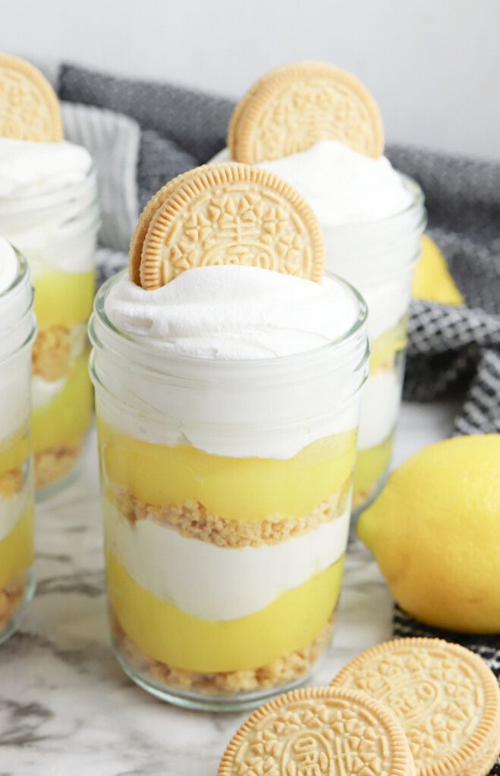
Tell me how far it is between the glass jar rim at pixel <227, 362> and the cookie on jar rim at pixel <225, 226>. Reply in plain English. Approximately 3.9 centimetres.
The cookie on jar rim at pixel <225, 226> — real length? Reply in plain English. 4.5 centimetres end to end.
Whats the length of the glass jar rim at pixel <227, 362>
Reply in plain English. Somewhere around 6.5 centimetres.
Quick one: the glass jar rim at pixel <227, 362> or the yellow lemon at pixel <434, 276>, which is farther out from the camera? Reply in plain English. The yellow lemon, it's more distant.
